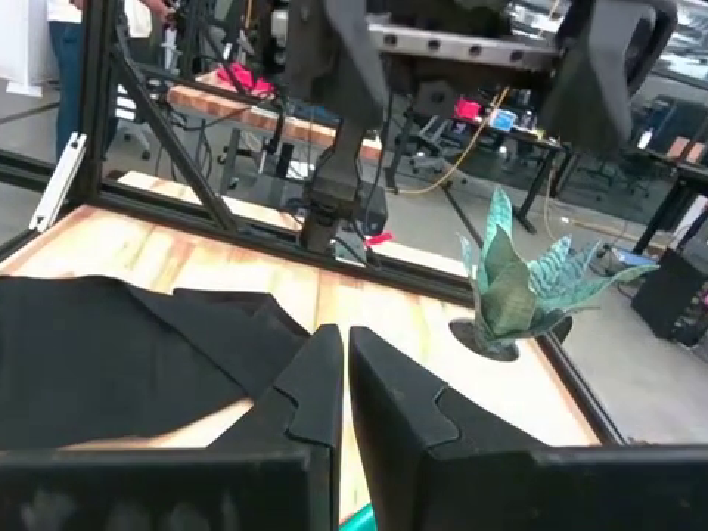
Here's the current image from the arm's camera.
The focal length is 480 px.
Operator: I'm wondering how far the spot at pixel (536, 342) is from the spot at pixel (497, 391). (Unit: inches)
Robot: 7.4 inches
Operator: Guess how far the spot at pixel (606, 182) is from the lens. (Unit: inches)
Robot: 191.9 inches
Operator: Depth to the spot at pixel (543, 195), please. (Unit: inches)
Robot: 198.5 inches
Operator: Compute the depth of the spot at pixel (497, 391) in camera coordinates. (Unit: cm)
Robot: 60.6 centimetres
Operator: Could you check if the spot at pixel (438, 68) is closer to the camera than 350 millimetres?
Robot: yes
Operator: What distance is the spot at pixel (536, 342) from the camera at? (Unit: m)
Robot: 0.760 metres
